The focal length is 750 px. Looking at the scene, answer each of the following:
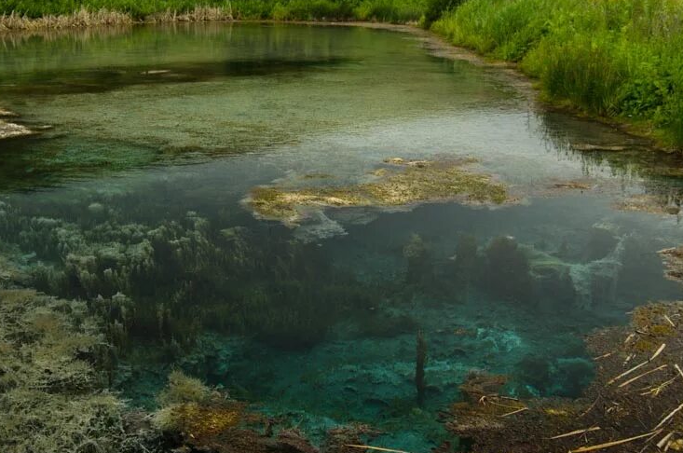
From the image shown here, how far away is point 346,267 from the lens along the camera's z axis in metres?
3.65

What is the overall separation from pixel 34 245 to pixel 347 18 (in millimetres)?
19176

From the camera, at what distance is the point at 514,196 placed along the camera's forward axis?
15.8 feet

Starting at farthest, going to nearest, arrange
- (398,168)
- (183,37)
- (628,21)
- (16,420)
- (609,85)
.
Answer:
(183,37) > (628,21) > (609,85) > (398,168) > (16,420)

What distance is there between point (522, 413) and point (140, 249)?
2.01 meters

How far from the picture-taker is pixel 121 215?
4182 millimetres

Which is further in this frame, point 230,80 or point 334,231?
point 230,80

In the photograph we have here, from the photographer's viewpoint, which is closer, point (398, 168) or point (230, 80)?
point (398, 168)

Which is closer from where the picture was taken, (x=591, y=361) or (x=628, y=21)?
(x=591, y=361)

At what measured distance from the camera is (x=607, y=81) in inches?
292

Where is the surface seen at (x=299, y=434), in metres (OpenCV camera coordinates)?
(-0.13, 0.63, 2.36)

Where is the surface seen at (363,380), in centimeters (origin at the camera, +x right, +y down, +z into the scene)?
(7, 54, 272)

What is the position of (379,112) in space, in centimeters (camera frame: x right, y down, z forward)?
(37, -113, 744)

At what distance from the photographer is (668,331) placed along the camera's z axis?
3.11 m

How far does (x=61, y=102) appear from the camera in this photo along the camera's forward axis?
7.79 metres

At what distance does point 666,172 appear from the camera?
5460 mm

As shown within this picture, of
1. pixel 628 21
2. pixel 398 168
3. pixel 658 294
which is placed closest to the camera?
pixel 658 294

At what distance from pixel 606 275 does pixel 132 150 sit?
3.58 m

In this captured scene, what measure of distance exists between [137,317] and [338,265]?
3.44 feet

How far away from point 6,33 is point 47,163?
1291cm

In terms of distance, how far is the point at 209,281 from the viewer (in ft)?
11.1

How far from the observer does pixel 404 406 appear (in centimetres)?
257

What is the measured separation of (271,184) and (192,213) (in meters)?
0.78
